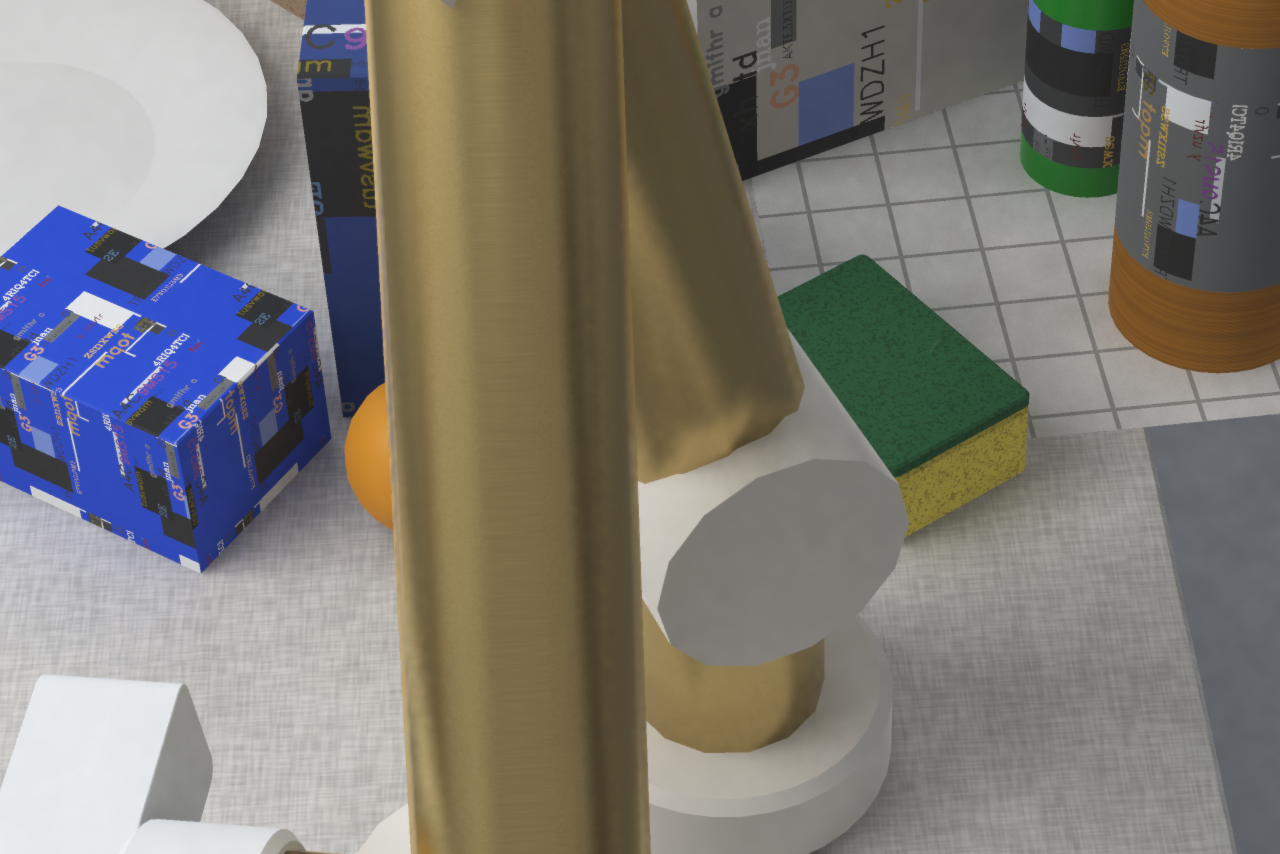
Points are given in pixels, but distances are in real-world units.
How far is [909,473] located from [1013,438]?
0.05m

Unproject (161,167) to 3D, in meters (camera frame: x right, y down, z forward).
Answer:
(-0.191, -0.103, 1.298)

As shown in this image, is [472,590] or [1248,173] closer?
[472,590]

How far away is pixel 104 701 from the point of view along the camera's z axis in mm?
917

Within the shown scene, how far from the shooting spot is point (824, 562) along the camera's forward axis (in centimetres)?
96.6

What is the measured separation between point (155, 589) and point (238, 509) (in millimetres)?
41

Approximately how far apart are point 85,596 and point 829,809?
0.927ft

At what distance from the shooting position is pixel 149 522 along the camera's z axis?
114.2 centimetres

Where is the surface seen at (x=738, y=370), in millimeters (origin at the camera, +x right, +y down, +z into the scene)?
(28, -16, 918)

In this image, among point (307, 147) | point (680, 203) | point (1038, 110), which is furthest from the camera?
point (1038, 110)

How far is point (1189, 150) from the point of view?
3.719ft

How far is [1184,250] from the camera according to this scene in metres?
1.16

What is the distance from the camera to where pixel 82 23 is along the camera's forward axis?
4.460 ft

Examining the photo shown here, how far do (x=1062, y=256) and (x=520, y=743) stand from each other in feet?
1.62

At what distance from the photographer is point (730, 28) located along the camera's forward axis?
1.23m

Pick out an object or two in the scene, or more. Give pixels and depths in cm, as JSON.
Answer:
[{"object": "box", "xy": [151, 388], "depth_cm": 112.0}]

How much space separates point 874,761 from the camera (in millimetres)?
1043

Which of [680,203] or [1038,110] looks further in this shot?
[1038,110]
